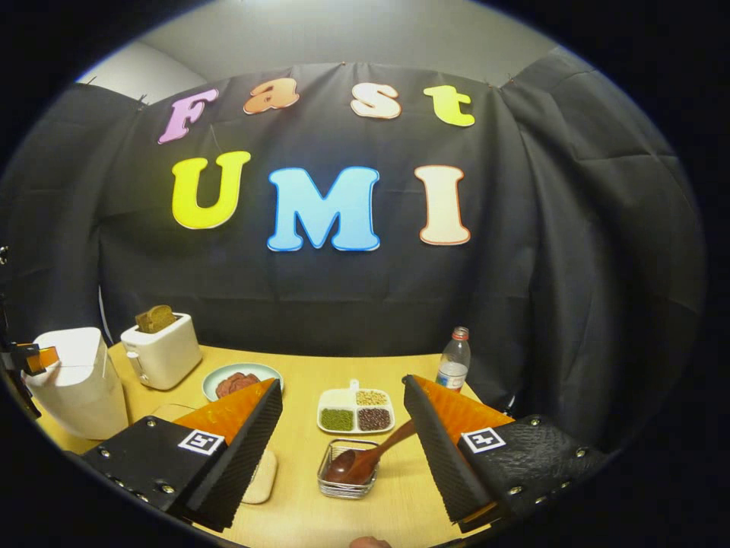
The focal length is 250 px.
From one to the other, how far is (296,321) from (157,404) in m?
0.504

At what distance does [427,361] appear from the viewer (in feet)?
2.189

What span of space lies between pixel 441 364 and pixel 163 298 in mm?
917

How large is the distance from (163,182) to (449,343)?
106.8 centimetres

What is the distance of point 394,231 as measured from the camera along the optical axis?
0.723m

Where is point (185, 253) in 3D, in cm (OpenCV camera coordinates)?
(-60.0, -8.4, 66.1)

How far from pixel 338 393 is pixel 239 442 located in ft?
1.565

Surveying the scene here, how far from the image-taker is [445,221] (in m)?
0.727

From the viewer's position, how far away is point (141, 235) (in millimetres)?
618

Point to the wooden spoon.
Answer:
(370, 456)

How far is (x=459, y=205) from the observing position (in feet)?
2.399

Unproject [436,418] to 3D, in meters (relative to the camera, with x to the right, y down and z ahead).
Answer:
(0.035, 0.074, 0.091)

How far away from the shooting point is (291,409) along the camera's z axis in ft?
1.396

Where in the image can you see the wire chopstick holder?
[347, 479]

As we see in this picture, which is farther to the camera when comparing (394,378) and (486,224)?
(486,224)

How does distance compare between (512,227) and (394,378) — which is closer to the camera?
(394,378)

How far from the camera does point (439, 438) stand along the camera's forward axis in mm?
75

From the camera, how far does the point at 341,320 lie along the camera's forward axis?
2.403ft

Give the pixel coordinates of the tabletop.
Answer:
(303, 516)
